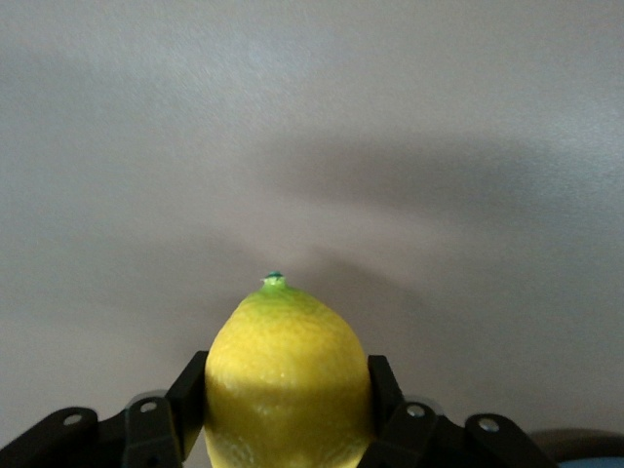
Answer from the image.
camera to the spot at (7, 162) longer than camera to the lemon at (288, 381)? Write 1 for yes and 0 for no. 1
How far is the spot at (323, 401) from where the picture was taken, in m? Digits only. 0.12
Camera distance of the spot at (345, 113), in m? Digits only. 0.18
